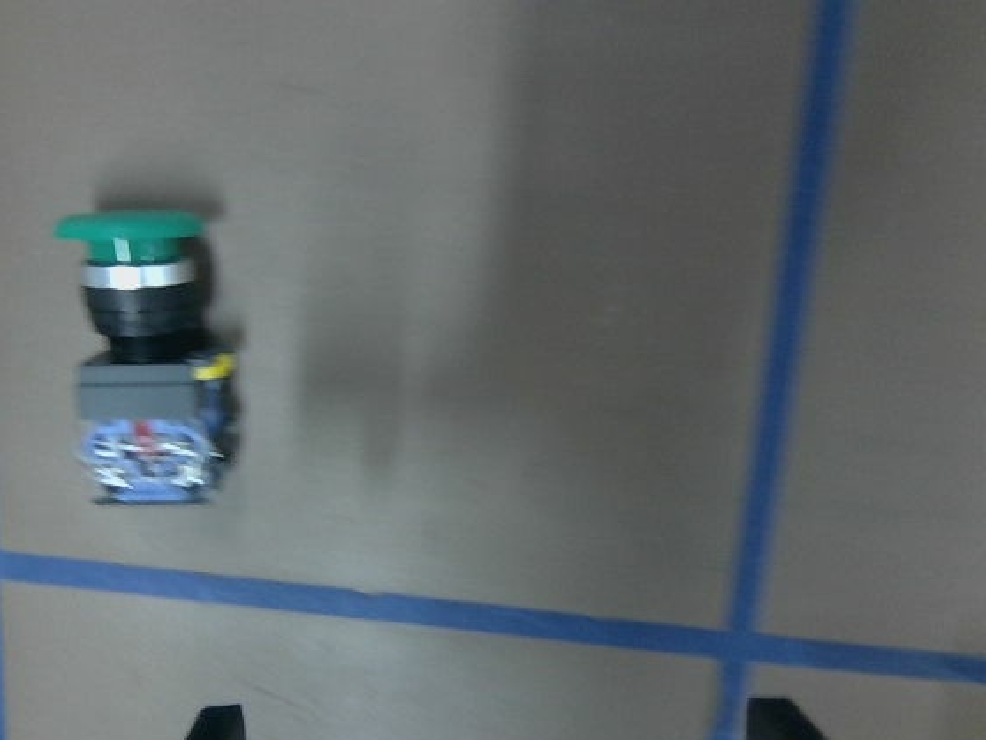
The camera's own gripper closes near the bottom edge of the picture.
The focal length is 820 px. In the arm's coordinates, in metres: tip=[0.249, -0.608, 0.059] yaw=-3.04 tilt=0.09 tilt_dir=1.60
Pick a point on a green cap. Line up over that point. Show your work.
Green cap: at (144, 237)
Where the gripper would land: (471, 566)
Gap right in the image ≈ -0.084 m
Gap up in the image ≈ 0.095 m
Image right, in the arm's axes = (cos(yaw), sin(yaw)) = (cos(-3.04), sin(-3.04)) = (-0.995, -0.101)
Image up, in the arm's axes = (-sin(yaw), cos(yaw)) = (0.101, -0.995)
Move = gap right × image right + gap up × image up = -0.084 × (-0.995, -0.101) + 0.095 × (0.101, -0.995) = (0.093, -0.086) m
New position = tip + move = (0.249, -0.608) + (0.093, -0.086) = (0.342, -0.694) m
Distance to move = √(0.093² + (-0.086)²) = 0.127 m
Lined up before the move (within 0.02 m)? 0.127 ≥ 0.02, so no
